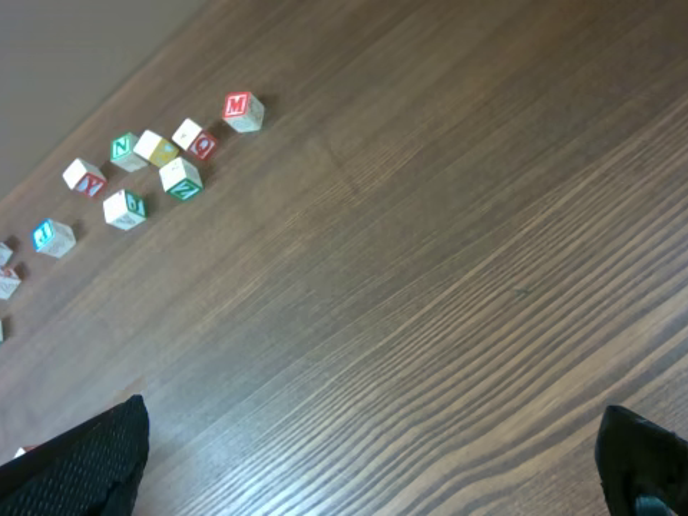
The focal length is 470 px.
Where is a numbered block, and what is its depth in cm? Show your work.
Position in the image: (244, 109)
Endpoints: (223, 108), (263, 116)
Size in pixels = √((263 - 223)² + (116 - 108)²) = 41 px
Real size ≈ 4.2 cm
Depth = focal length · real size / size in pixels = 470 · 4.2 / 41 = 48.1 cm
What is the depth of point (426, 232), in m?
0.41
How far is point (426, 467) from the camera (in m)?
0.36
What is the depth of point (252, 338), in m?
0.44
